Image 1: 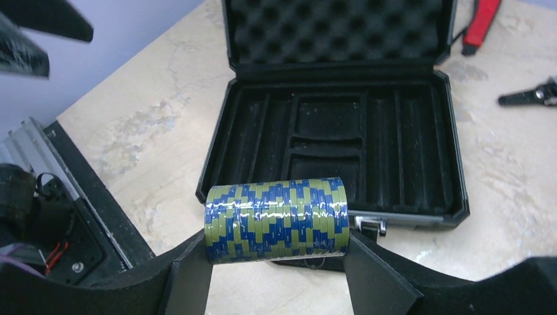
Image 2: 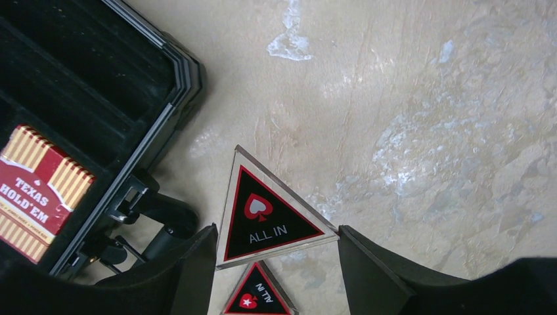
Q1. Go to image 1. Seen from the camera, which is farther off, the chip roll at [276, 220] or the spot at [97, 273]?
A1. The spot at [97, 273].

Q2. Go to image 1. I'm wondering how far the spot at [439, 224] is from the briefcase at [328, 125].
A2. 20.3 cm.

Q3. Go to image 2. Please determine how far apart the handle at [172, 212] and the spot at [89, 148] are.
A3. 7.8 cm.

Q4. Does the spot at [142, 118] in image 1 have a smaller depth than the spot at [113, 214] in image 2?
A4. No.

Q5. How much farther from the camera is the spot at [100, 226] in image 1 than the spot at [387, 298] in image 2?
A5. 35.8 cm.

